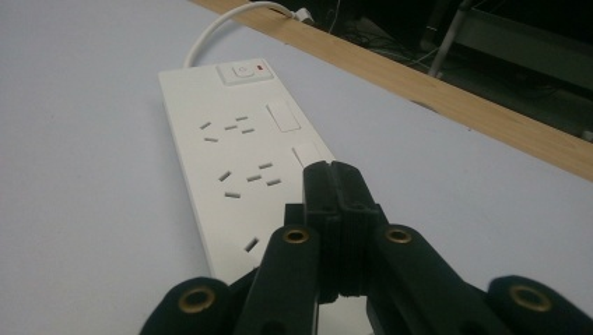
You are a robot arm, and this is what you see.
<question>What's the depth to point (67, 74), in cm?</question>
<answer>24.9 cm</answer>
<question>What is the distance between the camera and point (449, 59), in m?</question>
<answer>1.729 m</answer>
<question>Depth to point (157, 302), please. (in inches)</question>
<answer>5.6 in</answer>
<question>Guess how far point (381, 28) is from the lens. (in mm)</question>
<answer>1837 mm</answer>
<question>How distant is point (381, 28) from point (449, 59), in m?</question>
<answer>0.440 m</answer>
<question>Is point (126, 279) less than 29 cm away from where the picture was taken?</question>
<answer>yes</answer>
